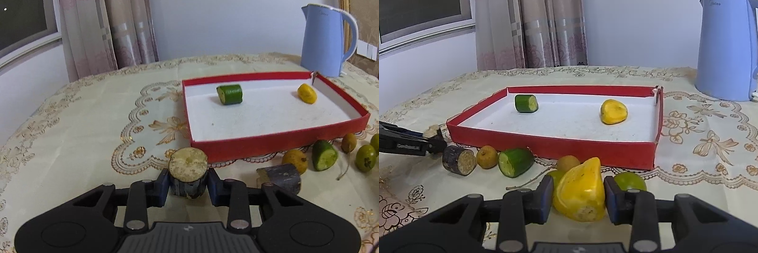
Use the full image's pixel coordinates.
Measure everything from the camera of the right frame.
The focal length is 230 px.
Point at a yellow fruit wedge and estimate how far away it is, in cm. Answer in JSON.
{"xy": [580, 191], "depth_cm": 12.1}
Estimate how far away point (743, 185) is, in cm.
19.4
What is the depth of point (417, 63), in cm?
91.5
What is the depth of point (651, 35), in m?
1.166
